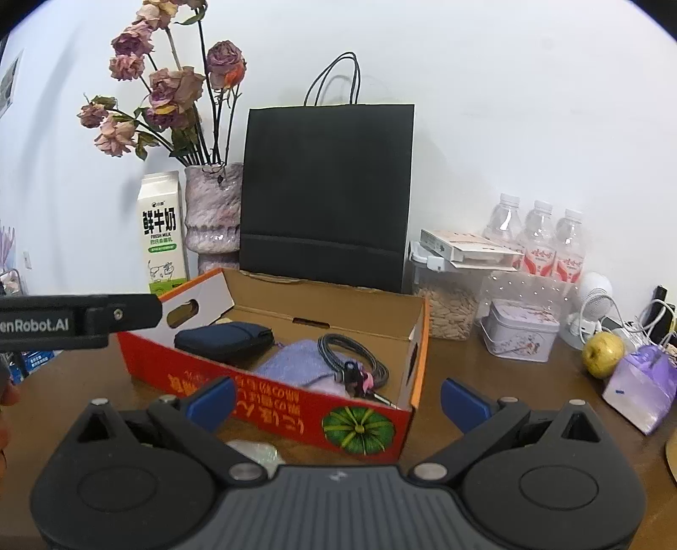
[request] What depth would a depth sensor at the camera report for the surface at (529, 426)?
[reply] 7.5 centimetres
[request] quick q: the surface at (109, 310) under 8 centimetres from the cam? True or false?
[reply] False
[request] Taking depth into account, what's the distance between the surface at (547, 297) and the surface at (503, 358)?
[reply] 14.4 centimetres
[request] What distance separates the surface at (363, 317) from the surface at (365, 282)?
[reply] 4.9 centimetres
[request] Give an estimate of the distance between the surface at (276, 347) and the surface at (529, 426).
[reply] 36.0 centimetres
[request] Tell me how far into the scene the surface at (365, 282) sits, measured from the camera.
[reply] 43.7 centimetres
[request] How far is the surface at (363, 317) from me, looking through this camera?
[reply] 44.1 centimetres
